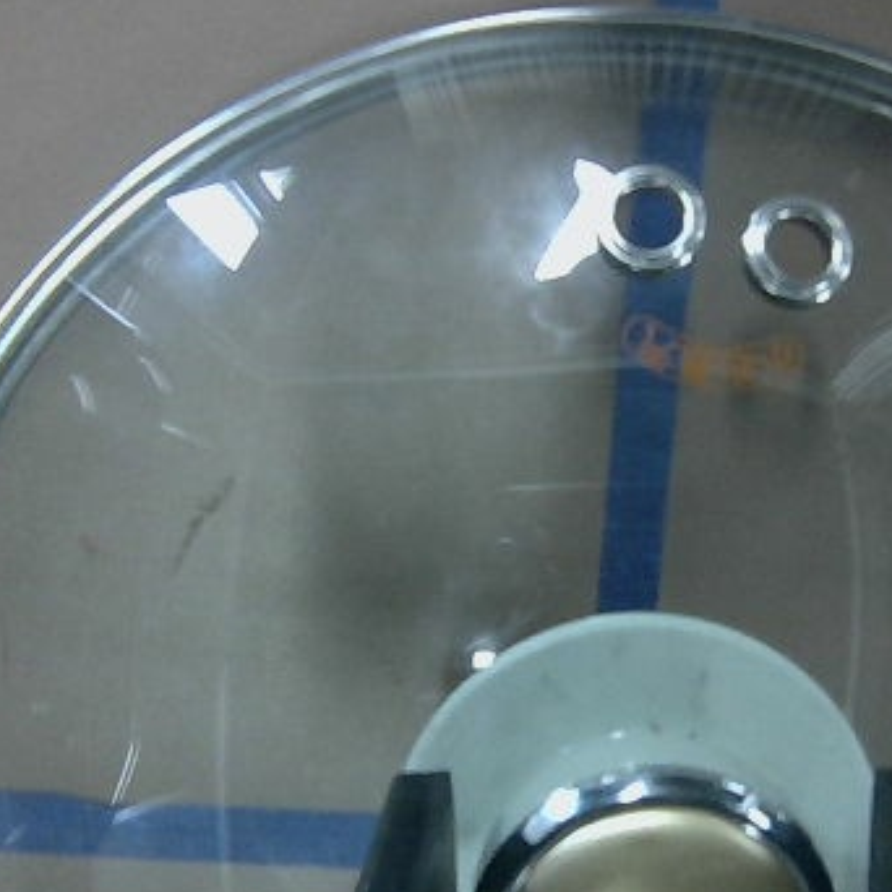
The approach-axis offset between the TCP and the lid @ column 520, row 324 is 0.046 meters.
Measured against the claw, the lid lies left.
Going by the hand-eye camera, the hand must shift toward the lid up.
